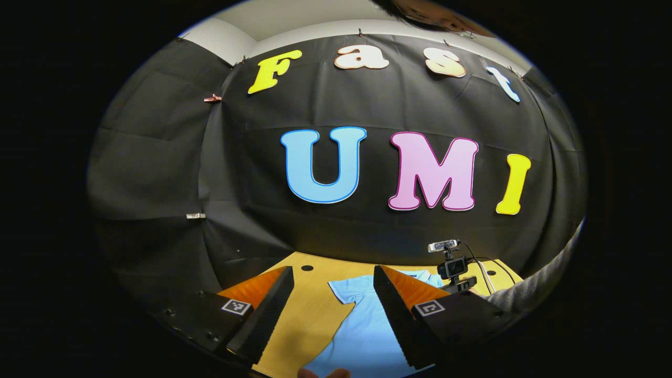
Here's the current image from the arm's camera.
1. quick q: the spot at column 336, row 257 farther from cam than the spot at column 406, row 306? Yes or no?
Yes
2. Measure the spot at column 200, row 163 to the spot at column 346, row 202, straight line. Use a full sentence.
Between the spot at column 200, row 163 and the spot at column 346, row 202, the distance is 0.696 m.
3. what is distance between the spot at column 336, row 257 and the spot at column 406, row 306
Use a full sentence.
The direct distance between the spot at column 336, row 257 and the spot at column 406, row 306 works out to 0.751 m.
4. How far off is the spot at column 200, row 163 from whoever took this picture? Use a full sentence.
The z-distance from the camera to the spot at column 200, row 163 is 0.587 m.
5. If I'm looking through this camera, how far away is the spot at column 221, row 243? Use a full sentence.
Looking through the camera, the spot at column 221, row 243 is about 0.664 m away.
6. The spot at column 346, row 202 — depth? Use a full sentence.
The picture puts the spot at column 346, row 202 at a depth of 0.631 m.
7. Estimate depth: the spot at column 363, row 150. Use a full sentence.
The distance between the lens and the spot at column 363, row 150 is 0.570 m.
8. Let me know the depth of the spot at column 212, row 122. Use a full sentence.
The range from the camera to the spot at column 212, row 122 is 0.605 m.
